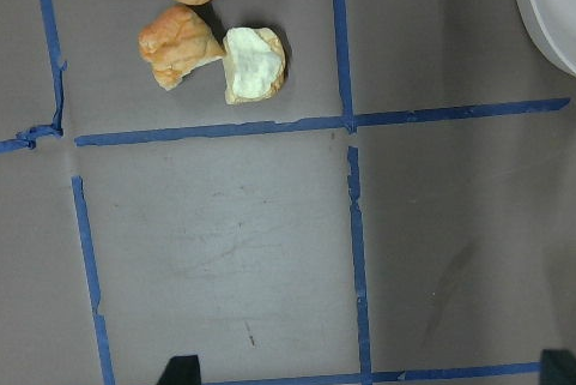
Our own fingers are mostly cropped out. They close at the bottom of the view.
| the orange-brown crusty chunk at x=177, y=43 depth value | 417 millimeters |
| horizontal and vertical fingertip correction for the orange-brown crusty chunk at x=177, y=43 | 123 millimeters to the left; 121 millimeters up |
